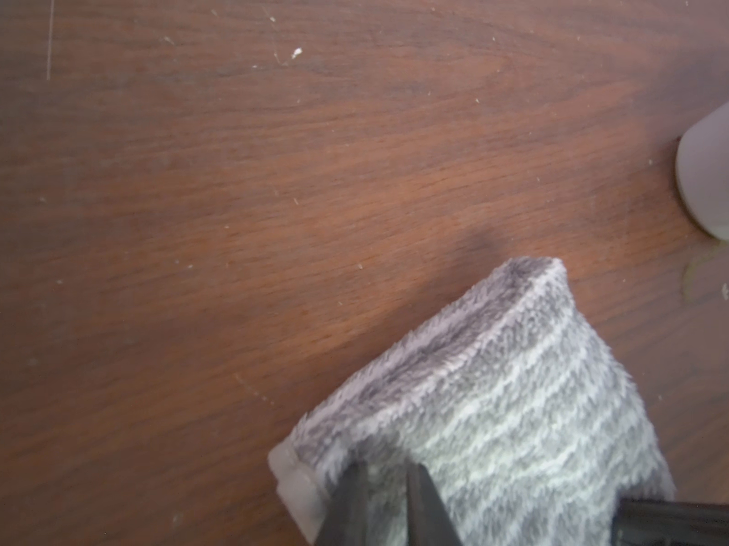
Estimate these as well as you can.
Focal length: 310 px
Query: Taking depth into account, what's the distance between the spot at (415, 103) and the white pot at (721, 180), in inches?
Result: Around 7.5 inches.
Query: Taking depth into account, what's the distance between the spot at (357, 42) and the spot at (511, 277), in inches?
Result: Around 5.2 inches.
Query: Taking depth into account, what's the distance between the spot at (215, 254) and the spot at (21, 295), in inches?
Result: Around 2.2 inches.
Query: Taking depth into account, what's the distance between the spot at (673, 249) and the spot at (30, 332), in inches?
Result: Around 12.5 inches.
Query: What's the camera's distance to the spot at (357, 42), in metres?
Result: Around 0.157 metres.
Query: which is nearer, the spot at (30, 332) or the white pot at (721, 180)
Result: The spot at (30, 332).
